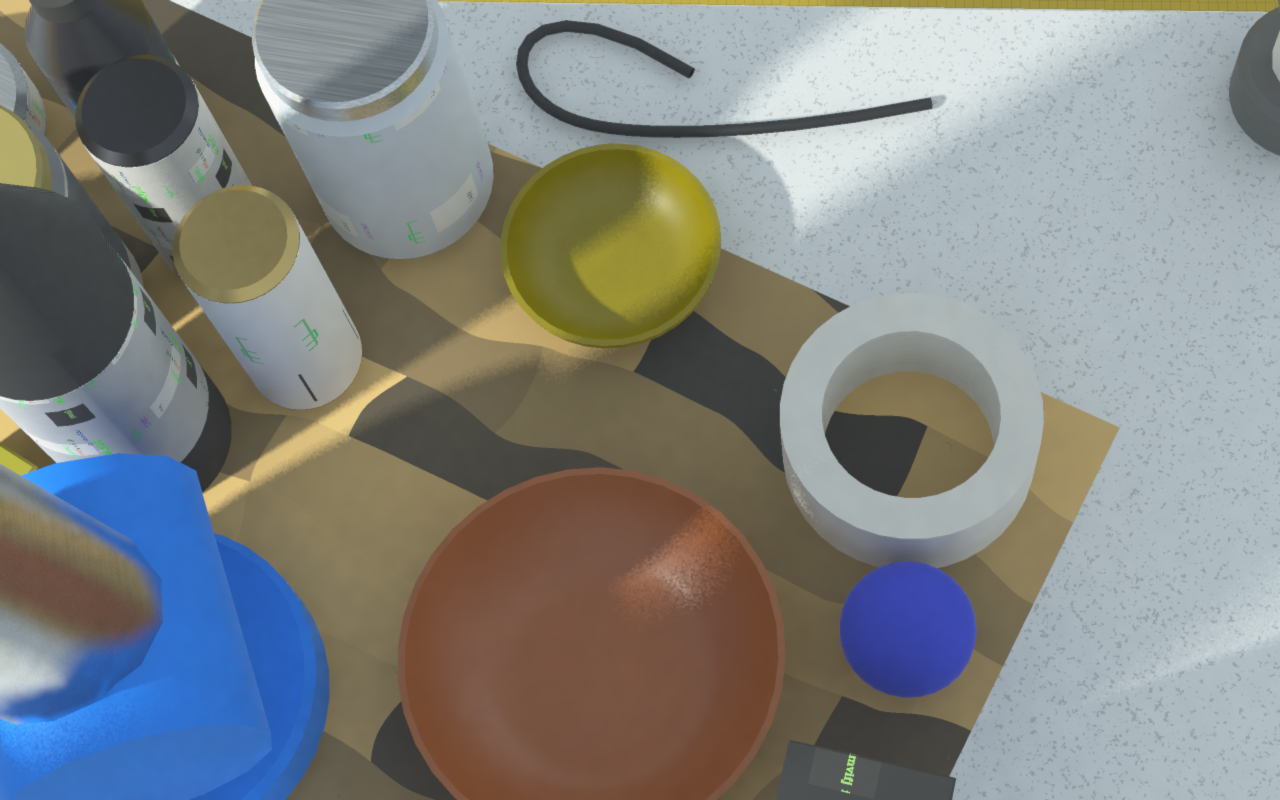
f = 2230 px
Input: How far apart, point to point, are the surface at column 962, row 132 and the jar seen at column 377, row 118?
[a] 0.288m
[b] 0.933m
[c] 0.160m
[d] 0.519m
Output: a
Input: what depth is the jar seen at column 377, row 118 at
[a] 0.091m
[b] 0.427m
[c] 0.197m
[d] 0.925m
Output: d
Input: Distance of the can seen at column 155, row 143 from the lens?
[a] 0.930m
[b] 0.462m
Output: a
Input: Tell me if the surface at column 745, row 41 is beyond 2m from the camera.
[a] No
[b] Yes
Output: a
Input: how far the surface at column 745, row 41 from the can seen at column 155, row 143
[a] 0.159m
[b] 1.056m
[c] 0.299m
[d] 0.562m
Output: c
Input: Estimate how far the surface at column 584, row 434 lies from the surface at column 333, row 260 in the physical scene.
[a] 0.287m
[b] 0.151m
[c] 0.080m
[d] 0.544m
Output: b
